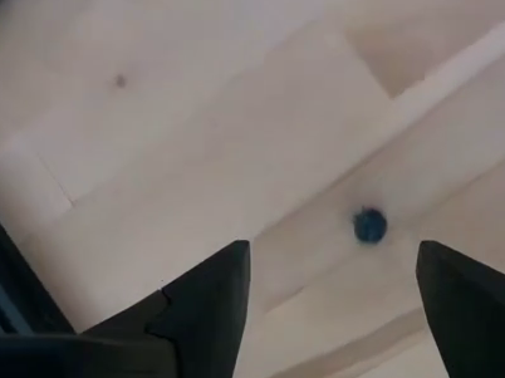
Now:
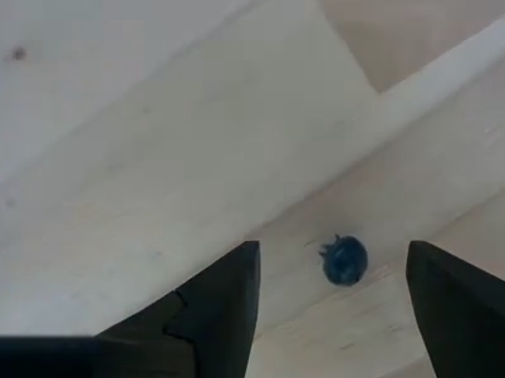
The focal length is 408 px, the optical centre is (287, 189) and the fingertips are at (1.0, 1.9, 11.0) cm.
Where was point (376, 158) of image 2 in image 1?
[389, 148]
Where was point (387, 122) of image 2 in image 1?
[396, 121]
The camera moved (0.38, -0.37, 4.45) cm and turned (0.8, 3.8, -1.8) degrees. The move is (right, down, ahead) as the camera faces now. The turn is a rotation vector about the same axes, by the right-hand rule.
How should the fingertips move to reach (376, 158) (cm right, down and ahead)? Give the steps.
In image 1: (389, 148)
Lens distortion: small
Without the rotation = (389, 148) rotated by (-0.8, -3.8, 1.8) degrees = (362, 157)
Disparity in x = 362 - 376 = -14 px
Pixels from centre = 362 - 287 = 75 px
Depth = (focal length · move right - pixels from centre · move ahead) / disparity = (408 · 0.38 - 75 · 4.45) / (-14) = (155.04 - 333.75) / (-14) = -178.71 / (-14) = 12.8 cm
Right of the camera = (x - centre x) · depth / focal length = (376 - 287) · 12.8 / 408 = 2.8 cm
Down from the camera = (y - centre y) · depth / focal length = (158 - 189) · 12.8 / 408 = -1.0 cm
Offset = (right, down, depth) - fingertips = (2.8, -1.0, 12.8) - (1.0, 1.9, 11.0) = (1.8, -2.9, 1.8) cm
Is that point where the fingertips would close? no
